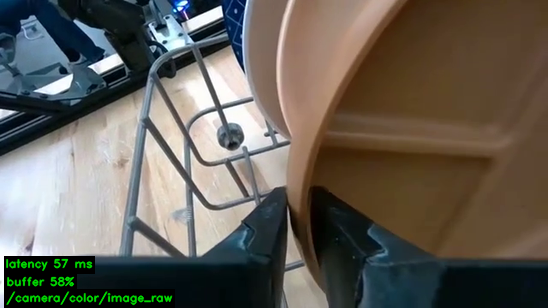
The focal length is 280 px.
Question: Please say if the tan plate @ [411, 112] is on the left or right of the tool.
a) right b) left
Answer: a

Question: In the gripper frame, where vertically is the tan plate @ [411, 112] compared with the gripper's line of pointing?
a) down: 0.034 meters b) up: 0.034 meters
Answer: b

